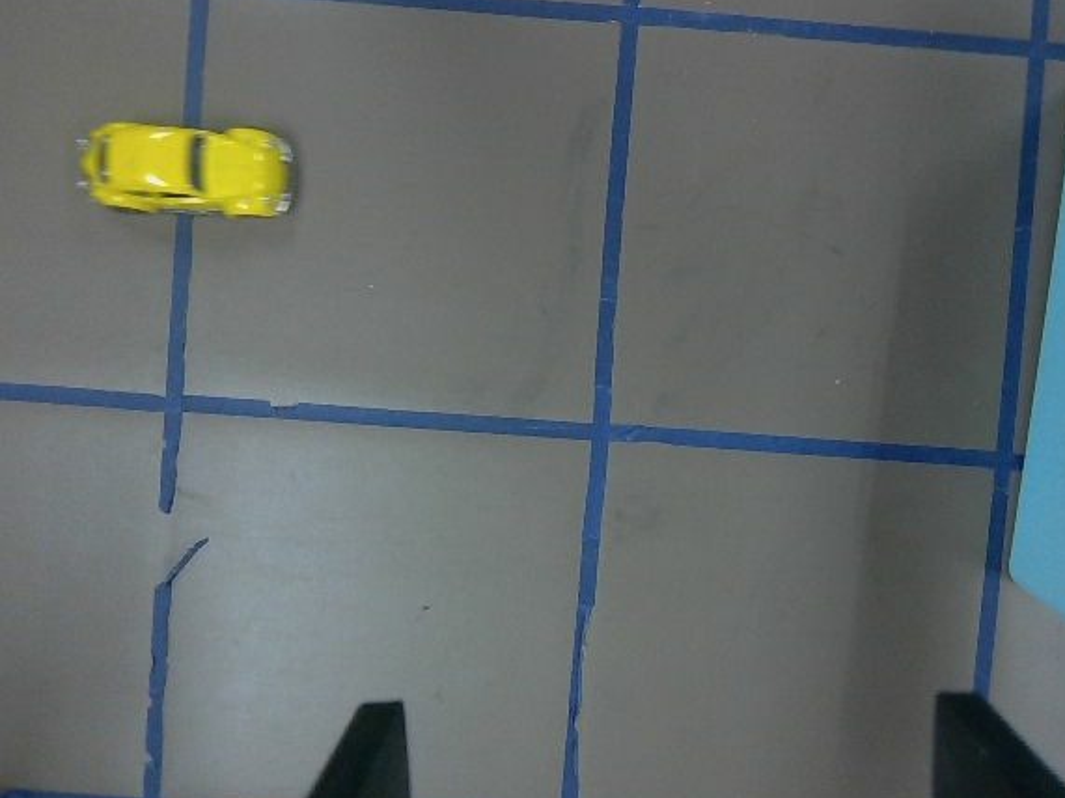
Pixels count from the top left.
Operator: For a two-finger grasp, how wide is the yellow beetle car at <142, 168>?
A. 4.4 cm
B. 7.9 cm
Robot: A
